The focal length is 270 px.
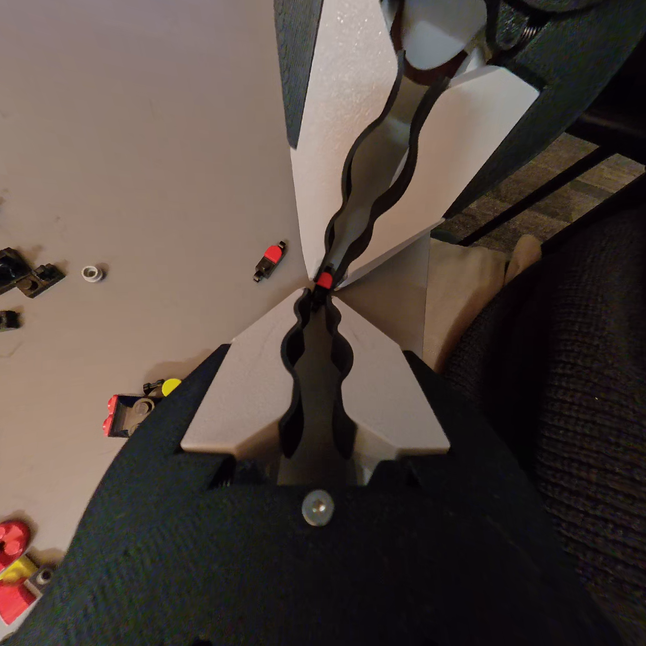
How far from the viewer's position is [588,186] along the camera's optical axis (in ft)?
4.21

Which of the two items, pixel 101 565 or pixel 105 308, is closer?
pixel 101 565

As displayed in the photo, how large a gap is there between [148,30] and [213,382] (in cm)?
22.1

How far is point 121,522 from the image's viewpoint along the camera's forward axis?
0.05m

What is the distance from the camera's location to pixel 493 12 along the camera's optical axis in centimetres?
7.0

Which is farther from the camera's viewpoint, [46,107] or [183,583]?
[46,107]

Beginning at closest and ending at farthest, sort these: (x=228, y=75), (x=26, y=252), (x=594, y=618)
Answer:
(x=594, y=618) < (x=26, y=252) < (x=228, y=75)

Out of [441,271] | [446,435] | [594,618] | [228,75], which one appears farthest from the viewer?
[441,271]

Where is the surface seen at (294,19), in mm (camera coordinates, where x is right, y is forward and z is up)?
(-8, 73, 82)

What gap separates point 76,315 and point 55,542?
0.10 m

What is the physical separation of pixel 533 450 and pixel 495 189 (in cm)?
136.2

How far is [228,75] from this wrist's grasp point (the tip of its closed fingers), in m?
0.15

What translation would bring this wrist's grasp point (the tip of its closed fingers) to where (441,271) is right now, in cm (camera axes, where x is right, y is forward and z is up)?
(11.0, 9.9, 3.3)

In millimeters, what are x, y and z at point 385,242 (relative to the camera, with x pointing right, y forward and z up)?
(26, 114, 34)

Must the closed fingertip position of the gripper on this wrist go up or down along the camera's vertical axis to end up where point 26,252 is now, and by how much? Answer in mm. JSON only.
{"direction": "up", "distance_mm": 19}

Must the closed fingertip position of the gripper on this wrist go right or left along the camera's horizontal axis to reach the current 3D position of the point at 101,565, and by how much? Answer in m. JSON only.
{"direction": "left", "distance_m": 0.038}

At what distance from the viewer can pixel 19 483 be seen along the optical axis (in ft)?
0.36

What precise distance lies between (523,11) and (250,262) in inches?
5.11

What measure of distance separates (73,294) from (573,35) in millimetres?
199

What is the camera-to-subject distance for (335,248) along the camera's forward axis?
16.2 cm

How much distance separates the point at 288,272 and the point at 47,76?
0.16m

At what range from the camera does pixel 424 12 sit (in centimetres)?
8.3

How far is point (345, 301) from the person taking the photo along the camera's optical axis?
0.521ft

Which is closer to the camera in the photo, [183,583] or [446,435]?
[183,583]

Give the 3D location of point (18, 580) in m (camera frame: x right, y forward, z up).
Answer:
(-0.115, 0.102, -0.097)

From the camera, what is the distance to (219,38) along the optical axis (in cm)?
17.2

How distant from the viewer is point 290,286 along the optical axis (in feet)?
0.50
